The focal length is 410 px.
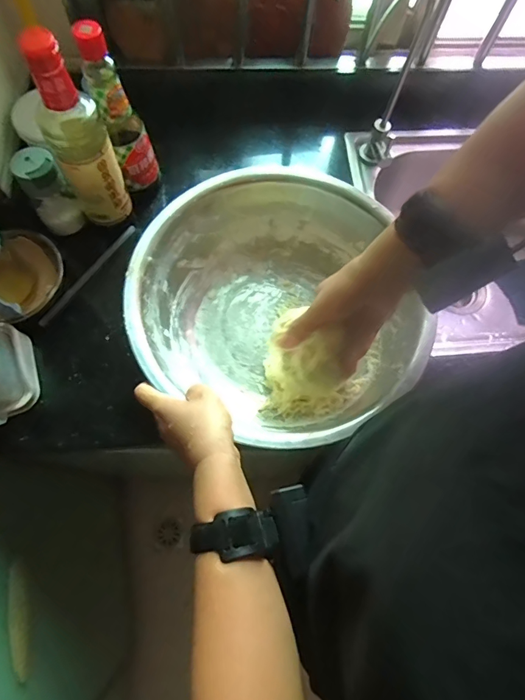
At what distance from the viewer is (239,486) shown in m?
0.35

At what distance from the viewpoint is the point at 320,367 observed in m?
0.44

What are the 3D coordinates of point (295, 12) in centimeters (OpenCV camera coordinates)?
(4.9, -50.6, 62.2)

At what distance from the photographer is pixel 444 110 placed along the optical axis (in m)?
0.74

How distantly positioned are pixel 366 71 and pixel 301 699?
795 millimetres

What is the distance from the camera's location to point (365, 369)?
52.1 cm

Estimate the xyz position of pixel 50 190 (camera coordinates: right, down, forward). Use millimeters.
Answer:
(-267, -200, 521)

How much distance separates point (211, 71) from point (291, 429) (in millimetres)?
579

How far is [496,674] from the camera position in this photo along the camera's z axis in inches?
5.60

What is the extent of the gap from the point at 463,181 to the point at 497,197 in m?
0.03

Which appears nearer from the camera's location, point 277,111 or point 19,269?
point 19,269

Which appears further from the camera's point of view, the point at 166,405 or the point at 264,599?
the point at 166,405

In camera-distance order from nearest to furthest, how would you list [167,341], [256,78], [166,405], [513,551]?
[513,551]
[166,405]
[167,341]
[256,78]

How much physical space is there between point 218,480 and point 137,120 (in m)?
0.47

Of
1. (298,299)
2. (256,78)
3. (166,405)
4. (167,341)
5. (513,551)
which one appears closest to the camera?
(513,551)

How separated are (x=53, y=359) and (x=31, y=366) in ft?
0.09

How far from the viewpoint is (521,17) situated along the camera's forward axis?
1.23 m

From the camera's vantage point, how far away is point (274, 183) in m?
0.53

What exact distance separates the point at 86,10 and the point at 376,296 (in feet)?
1.84

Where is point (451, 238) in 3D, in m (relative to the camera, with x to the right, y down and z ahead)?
(0.151, -0.089, 0.331)

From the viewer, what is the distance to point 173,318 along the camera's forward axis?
53.1 centimetres

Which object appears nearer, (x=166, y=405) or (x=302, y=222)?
(x=166, y=405)

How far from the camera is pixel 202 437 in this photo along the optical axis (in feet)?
1.19
